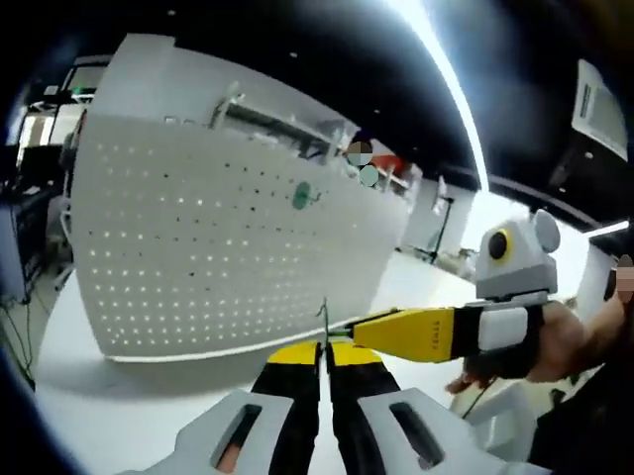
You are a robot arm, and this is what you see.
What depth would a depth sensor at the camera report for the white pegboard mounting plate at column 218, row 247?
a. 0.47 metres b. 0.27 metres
b
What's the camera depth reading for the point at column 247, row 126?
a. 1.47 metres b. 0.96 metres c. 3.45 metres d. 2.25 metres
d
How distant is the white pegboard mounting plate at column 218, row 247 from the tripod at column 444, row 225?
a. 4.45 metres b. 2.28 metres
b
